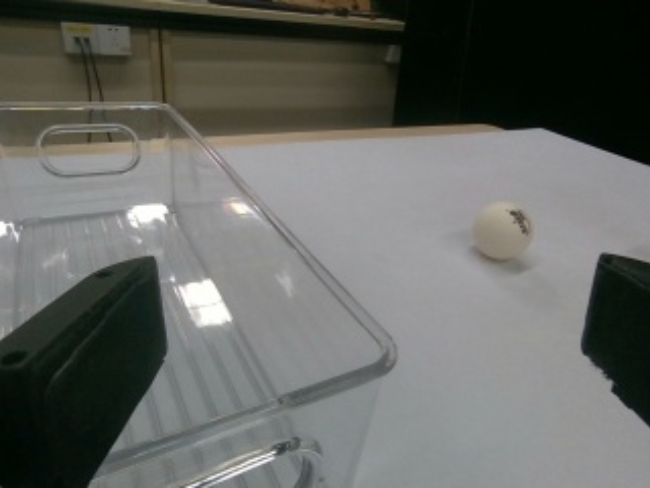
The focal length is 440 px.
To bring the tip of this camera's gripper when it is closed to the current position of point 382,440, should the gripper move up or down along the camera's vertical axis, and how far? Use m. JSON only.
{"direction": "down", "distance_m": 0.069}

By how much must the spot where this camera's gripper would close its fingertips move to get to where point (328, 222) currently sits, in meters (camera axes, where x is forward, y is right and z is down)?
(0.216, -0.008, -0.023)

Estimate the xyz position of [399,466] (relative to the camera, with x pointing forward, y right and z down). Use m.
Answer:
(0.161, 0.027, 0.082)

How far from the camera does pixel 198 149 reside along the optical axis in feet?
0.766

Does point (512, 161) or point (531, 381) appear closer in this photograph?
point (531, 381)

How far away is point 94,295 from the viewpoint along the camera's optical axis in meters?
0.069

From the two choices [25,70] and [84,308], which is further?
[25,70]

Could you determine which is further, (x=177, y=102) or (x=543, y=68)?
(x=177, y=102)

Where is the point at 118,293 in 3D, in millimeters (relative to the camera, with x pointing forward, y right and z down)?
(72, -34, 8)

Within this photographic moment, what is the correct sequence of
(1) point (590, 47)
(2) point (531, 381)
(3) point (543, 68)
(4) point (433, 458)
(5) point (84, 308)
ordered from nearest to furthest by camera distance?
(5) point (84, 308) < (4) point (433, 458) < (2) point (531, 381) < (1) point (590, 47) < (3) point (543, 68)

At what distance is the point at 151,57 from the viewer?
1352 mm

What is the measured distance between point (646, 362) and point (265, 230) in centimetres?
13.2

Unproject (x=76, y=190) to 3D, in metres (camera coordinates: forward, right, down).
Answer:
(0.290, -0.164, -0.035)

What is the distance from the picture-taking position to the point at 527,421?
0.186 meters

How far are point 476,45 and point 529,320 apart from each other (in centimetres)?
130.1

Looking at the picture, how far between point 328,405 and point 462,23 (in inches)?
56.85

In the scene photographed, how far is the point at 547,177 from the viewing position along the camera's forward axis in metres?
0.478

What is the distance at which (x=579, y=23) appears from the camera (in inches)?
39.91

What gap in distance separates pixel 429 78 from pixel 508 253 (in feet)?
4.142

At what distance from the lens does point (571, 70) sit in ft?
3.418

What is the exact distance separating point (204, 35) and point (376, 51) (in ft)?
2.184

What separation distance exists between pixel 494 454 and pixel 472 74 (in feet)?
4.546

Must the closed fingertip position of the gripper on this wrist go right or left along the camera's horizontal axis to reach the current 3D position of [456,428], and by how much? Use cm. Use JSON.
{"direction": "right", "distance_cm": 4.3}

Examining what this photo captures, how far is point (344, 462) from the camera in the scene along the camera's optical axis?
5.28 inches

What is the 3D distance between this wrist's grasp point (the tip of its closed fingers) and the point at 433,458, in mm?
95

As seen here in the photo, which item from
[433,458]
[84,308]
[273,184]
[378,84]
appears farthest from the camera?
[378,84]

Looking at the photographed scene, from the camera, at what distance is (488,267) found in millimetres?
298
